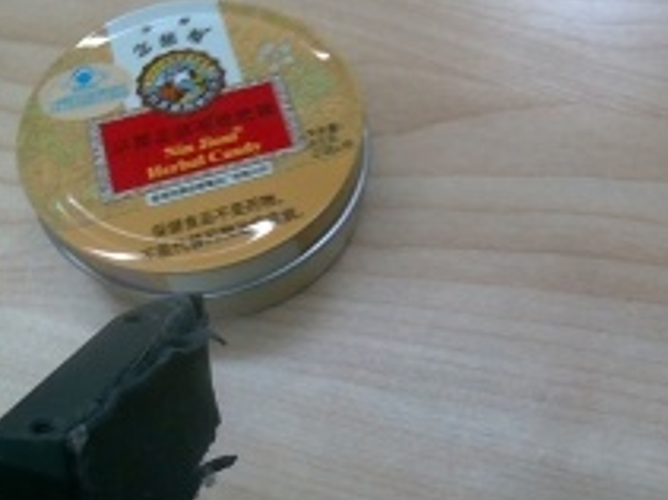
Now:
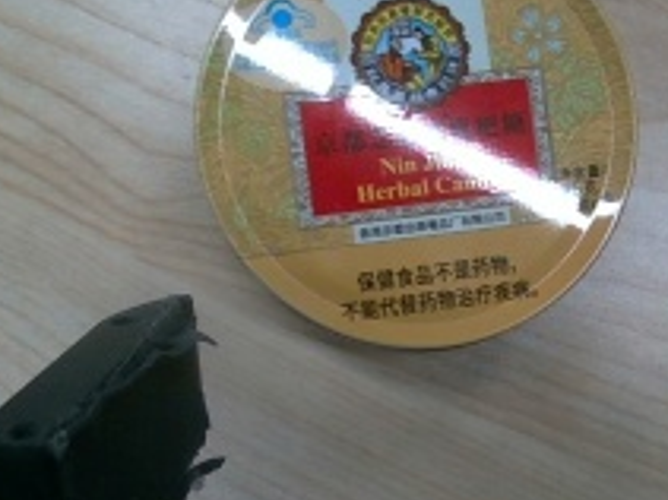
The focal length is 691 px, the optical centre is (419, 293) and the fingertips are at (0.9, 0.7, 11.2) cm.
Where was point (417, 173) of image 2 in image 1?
[194, 152]
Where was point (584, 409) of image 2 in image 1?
[404, 352]
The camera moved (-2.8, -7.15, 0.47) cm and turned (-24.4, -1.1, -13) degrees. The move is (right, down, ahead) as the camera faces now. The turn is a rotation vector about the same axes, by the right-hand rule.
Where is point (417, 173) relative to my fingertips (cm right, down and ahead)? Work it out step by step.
In image 1: (194, 152)
Lens distortion: small
Corrected for the turn = (194, 152) rotated by (24.4, 1.1, 13) degrees = (243, -265)
Shift in y = -265 − 173 = -438 px
Pixels from centre = -265 − 293 = -558 px
Depth = (focal length × move down − pixels from centre × move ahead) / shift = (691 × (-7.15) − (-558) × 0.47) / (-438) = (-4940.65 − (-262.26)) / (-438) = -4678.39 / (-438) = 10.7 cm
Right of the camera = (x − centre x) × depth / focal length = (417 − 419) × 10.7 / 691 = 0.0 cm
Down from the camera = (y − centre y) × depth / focal length = (173 − 293) × 10.7 / 691 = -1.9 cm
From the fingertips = (right, down, depth) − fingertips = (0.0, -1.9, 10.7) − (0.9, 0.7, 11.2) = (-0.9, -2.6, -0.5) cm
Is that point where the fingertips would close? no
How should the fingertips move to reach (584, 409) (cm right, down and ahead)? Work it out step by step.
In image 1: (404, 352)
Lens distortion: small
Corrected for the turn = (404, 352) rotated by (24.4, 1.1, 13) degrees = (438, 47)
Shift in y = 47 − 409 = -362 px
Pixels from centre = 47 − 293 = -246 px
Depth = (focal length × move down − pixels from centre × move ahead) / shift = (691 × (-7.15) − (-246) × 0.47) / (-362) = (-4940.65 − (-115.62)) / (-362) = -4825.03 / (-362) = 13.3 cm
Right of the camera = (x − centre x) × depth / focal length = (584 − 419) × 13.3 / 691 = 3.2 cm
Down from the camera = (y − centre y) × depth / focal length = (409 − 293) × 13.3 / 691 = 2.2 cm
From the fingertips = (right, down, depth) − fingertips = (3.2, 2.2, 13.3) − (0.9, 0.7, 11.2) = (2.3, 1.5, 2.1) cm
Is that point where the fingertips would close? no
